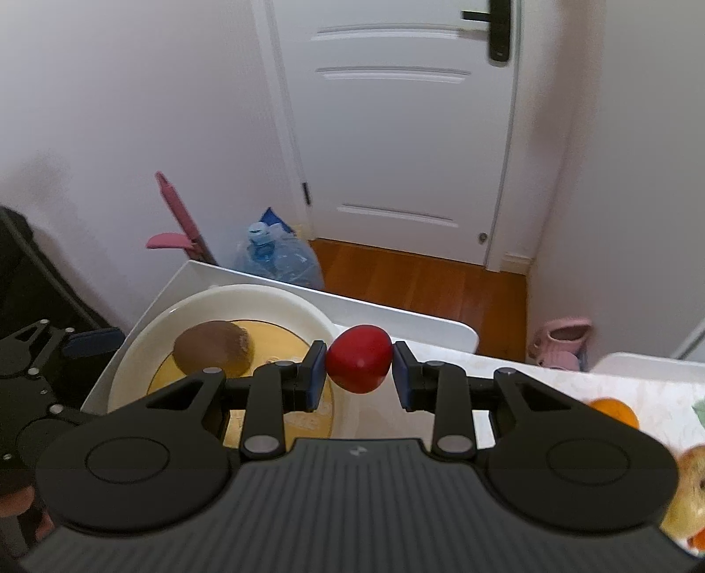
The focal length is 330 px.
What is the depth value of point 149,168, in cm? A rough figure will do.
66 cm
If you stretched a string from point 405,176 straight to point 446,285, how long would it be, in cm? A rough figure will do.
45 cm
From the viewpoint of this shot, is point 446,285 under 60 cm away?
No
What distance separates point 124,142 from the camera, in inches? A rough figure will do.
22 in
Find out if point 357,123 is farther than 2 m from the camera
No
